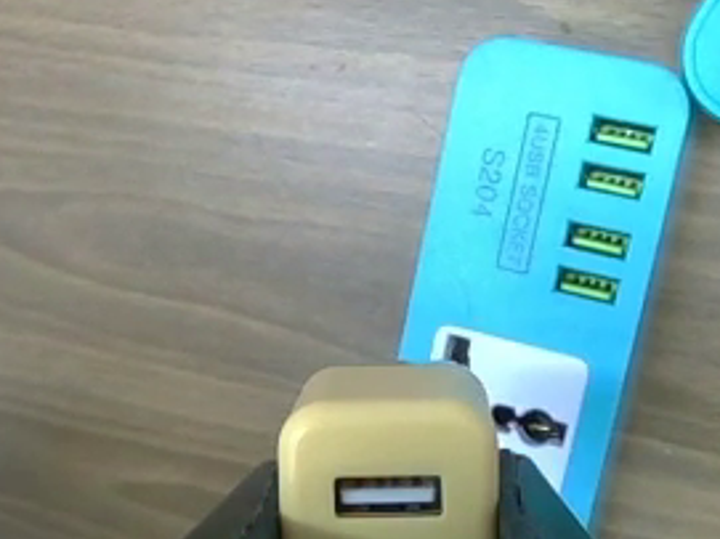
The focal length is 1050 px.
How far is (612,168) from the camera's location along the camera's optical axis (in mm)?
215

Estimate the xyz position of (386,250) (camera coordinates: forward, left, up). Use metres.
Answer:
(0.260, -0.007, 0.004)

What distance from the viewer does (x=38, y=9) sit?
291 millimetres

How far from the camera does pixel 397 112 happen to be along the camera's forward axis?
25.9cm

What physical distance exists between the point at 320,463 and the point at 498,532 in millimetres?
22

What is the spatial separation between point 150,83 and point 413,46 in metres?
0.071

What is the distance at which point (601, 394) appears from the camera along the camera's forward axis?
0.214 m

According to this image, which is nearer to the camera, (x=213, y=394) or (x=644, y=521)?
(x=644, y=521)

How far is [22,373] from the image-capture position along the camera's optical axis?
11.72 inches

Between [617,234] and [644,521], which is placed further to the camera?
[644,521]

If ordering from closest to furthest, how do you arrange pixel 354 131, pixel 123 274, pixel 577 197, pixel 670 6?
pixel 577 197
pixel 670 6
pixel 354 131
pixel 123 274

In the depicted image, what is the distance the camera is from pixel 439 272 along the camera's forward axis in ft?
0.736

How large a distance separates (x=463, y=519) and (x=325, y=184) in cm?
15.6

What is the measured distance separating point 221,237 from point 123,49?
0.056 m

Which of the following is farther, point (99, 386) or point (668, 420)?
point (99, 386)

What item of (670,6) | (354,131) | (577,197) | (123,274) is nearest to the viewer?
(577,197)

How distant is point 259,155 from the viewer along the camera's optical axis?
27.1 cm

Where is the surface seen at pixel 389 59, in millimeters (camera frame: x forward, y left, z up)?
(259, -7, 50)

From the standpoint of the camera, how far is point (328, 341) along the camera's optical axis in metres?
0.266

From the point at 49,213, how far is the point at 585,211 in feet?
0.499

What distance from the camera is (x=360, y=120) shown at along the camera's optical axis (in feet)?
0.859

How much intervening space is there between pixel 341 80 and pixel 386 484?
0.524 feet

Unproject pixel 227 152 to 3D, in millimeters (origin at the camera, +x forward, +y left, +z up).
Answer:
(274, 33, 29)
